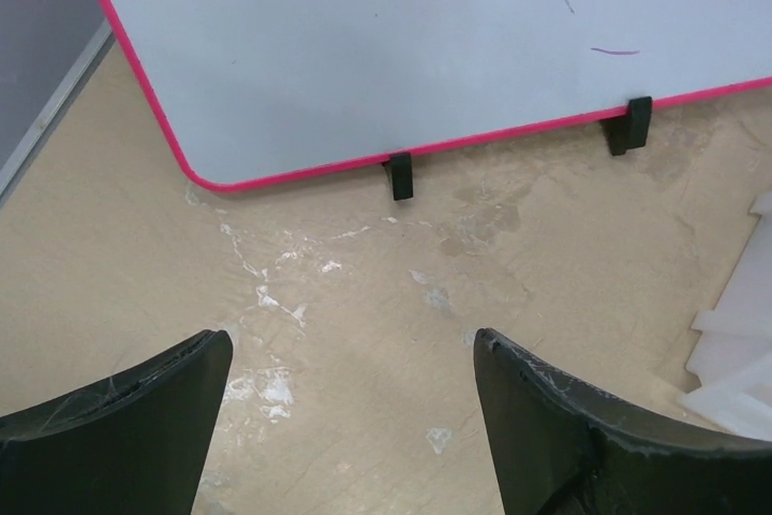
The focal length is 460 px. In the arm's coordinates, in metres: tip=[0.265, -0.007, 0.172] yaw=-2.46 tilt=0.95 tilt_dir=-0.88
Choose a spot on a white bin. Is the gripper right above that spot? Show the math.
White bin: at (756, 354)
Spot straight below the gripper: (362, 327)
Error right in the image ~ 0.210 m
Error up in the image ~ -0.012 m
Image right, in the arm's axes = (cos(yaw), sin(yaw)) = (cos(-2.46), sin(-2.46)) = (-0.777, -0.630)
Image up, in the arm's axes = (-sin(yaw), cos(yaw)) = (0.630, -0.777)
Move = error right * image right + error up * image up = 0.210 * (-0.777, -0.630) + (-0.012) * (0.630, -0.777) = (-0.171, -0.123) m
Goal = tip + move = (0.265, -0.007) + (-0.171, -0.123) = (0.094, -0.130) m
Distance to move = sqrt((-0.171)**2 + (-0.123)**2) = 0.211 m
Lined up (within 0.02 m)? 0.211 >= 0.02, so no
